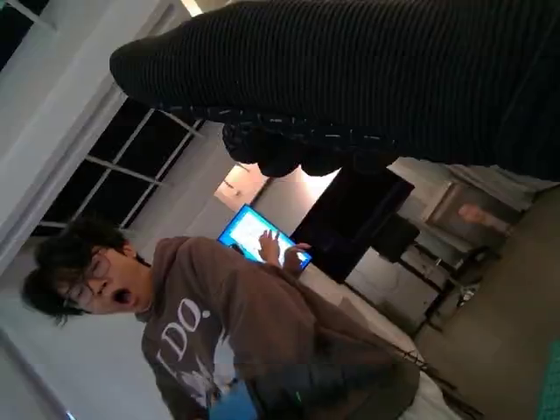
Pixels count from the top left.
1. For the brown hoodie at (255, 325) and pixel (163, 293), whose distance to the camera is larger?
The farther one is pixel (163, 293).
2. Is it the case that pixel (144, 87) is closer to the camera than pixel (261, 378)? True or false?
true
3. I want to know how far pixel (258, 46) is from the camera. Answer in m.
Looks like 0.068 metres.
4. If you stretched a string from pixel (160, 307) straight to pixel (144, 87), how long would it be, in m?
roughly 0.774 metres
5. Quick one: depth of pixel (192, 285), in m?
The depth is 0.727 metres.
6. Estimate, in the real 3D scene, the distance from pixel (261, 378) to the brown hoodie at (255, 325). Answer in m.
The distance is about 0.087 metres.
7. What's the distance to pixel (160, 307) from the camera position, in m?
The camera is 0.779 metres from pixel (160, 307).
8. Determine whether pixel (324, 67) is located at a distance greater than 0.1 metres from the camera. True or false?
false
